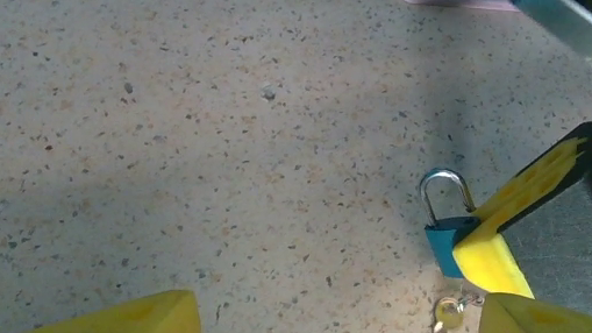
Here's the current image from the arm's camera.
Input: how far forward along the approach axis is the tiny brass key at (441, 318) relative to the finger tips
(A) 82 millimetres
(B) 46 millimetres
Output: A
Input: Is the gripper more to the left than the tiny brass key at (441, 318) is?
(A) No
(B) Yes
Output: B
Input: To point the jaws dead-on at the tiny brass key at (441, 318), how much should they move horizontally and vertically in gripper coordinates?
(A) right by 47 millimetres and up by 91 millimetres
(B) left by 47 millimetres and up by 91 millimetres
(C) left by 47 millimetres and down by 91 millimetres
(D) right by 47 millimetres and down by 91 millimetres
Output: D
